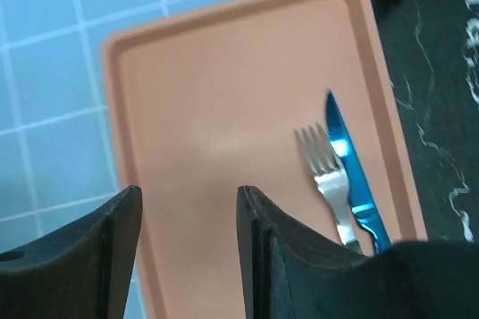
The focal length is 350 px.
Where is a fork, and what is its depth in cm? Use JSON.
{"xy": [329, 173], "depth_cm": 28.0}
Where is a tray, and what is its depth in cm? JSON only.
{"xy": [212, 87], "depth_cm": 32.4}
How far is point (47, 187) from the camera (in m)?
0.33
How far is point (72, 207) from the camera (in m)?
0.33
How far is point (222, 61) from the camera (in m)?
0.32
